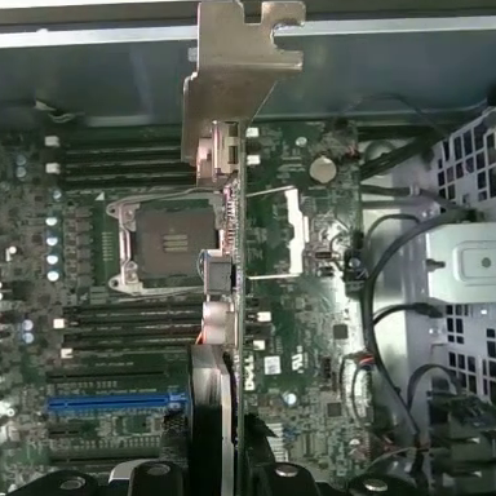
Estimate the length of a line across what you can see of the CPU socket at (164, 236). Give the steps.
Actual span ≈ 7.5 cm
Opposite edges: (163, 195), (167, 294)
Span in pixels = √((167 - 163)² + (294 - 195)²) = 99 px
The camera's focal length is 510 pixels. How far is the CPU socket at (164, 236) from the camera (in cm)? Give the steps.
Depth = focal length · actual span / span in pixels = 510 · 7.5 / 99 = 38.6 cm
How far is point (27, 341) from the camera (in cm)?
37.4
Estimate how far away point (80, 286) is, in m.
0.380
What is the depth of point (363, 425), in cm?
37.9
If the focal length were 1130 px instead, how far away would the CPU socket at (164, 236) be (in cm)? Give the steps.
Depth = focal length · actual span / span in pixels = 1130 · 7.5 / 99 = 85.6 cm
